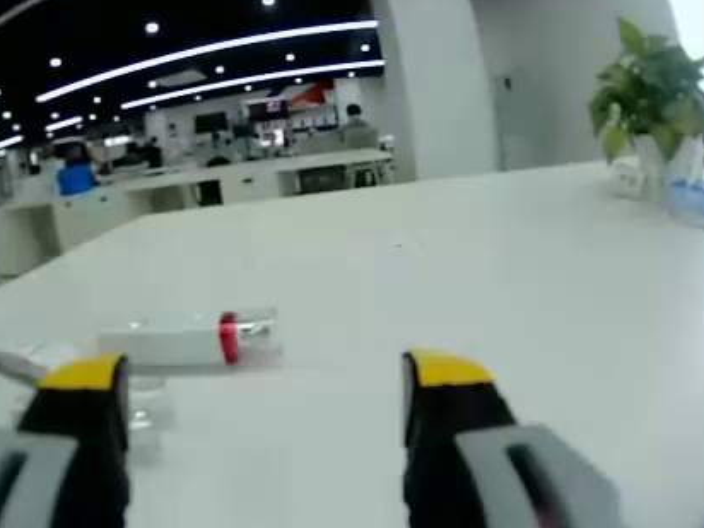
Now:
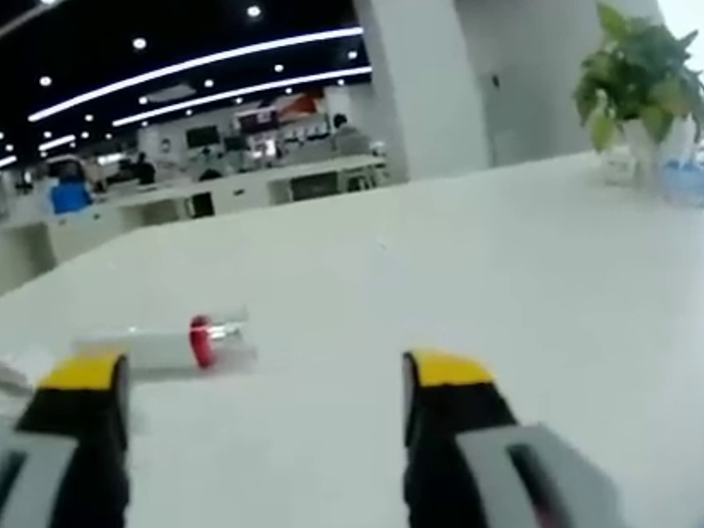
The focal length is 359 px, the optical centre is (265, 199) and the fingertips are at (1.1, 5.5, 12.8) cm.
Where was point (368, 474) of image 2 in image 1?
[373, 474]
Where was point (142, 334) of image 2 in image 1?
[156, 330]
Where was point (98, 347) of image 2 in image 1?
[115, 343]
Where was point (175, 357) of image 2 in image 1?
[190, 355]
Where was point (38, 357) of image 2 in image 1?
[59, 351]
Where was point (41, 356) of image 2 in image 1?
[63, 349]
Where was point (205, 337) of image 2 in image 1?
[231, 334]
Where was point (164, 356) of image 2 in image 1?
[178, 353]
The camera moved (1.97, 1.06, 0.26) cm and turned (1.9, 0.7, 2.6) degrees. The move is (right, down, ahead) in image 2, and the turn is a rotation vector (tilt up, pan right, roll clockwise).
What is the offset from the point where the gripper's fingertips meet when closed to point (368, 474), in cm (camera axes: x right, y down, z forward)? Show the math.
In image 1: (373, 474)
Lens distortion: too large to triangulate
Estimated depth ≈ 13.4 cm
Right of the camera ≈ 5.1 cm
Down from the camera ≈ 13.7 cm
From the fingertips = (right, down, depth) - fingertips = (5.1, 13.7, 13.4) - (1.1, 5.5, 12.8) = (4.0, 8.2, 0.6) cm
Is that point where the fingertips would close? no
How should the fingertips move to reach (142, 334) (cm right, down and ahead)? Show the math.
In image 1: (156, 330)
Lens distortion: too large to triangulate
Estimated depth ≈ 26.9 cm
Right of the camera ≈ -10.1 cm
Down from the camera ≈ 11.1 cm
From the fingertips = (right, down, depth) - fingertips = (-10.1, 11.1, 26.9) - (1.1, 5.5, 12.8) = (-11.2, 5.6, 14.1) cm
Is that point where the fingertips would close? no
